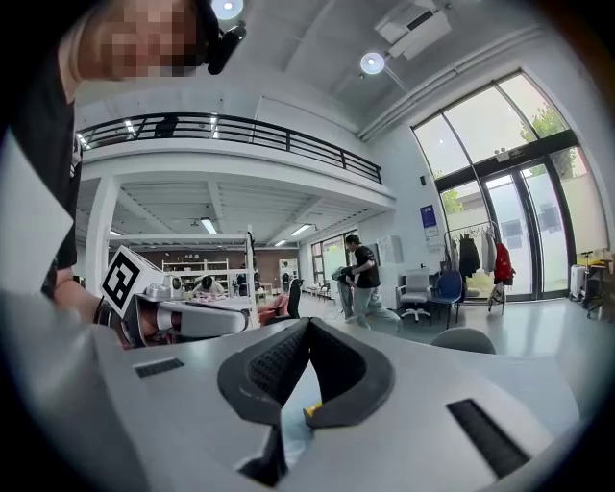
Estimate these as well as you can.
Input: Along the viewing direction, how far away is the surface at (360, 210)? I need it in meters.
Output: 4.104
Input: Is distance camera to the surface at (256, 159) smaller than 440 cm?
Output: yes
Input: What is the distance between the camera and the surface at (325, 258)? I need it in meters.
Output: 5.404
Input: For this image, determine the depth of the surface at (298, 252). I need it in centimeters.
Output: 537.4
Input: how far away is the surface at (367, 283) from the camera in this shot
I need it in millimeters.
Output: 1888
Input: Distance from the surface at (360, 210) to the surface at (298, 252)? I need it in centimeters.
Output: 265.8
